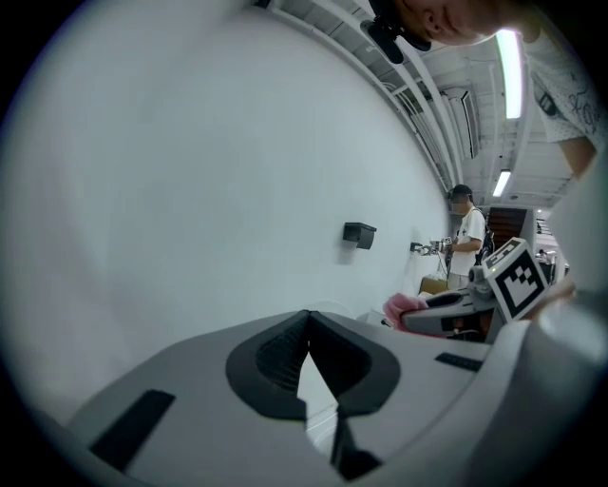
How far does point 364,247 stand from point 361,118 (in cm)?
92.9

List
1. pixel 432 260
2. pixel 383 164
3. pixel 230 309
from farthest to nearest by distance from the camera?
pixel 432 260 → pixel 383 164 → pixel 230 309

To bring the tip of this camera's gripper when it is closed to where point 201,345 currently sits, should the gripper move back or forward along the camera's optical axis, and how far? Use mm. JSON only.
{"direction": "back", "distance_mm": 55}

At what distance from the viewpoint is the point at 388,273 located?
111.6 centimetres

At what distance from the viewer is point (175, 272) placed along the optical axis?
403 mm

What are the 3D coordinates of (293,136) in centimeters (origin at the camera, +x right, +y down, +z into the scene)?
(-5.7, -49.1, 57.2)

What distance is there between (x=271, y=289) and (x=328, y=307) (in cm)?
30.9

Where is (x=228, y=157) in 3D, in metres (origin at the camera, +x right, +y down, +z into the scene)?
(-0.287, -0.319, 0.451)

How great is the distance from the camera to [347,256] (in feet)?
2.693

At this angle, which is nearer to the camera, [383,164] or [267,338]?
[267,338]

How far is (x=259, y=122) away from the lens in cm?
48.5

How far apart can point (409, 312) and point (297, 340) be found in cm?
17.6

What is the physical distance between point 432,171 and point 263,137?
111.52 inches

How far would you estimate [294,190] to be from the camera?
0.610 meters

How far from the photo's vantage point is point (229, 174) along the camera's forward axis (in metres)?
0.465

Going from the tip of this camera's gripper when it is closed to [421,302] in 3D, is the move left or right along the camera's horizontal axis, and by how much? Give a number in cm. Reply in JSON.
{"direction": "right", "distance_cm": 16.8}

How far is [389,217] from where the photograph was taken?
105.0cm

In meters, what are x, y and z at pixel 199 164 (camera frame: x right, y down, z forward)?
(-0.374, -0.280, 0.404)

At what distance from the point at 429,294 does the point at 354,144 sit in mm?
1919

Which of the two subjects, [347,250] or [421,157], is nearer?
[347,250]

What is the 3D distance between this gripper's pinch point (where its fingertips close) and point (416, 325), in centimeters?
15.0

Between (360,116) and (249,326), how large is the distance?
50.26 inches

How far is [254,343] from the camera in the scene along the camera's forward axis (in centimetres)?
6.2

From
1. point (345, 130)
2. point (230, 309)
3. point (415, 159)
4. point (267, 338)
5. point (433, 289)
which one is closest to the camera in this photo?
point (267, 338)

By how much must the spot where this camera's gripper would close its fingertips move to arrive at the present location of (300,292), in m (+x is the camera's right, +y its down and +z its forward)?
(-0.032, 0.188, 0.568)

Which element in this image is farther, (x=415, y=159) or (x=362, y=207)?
(x=415, y=159)

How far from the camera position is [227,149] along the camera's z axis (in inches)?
17.50
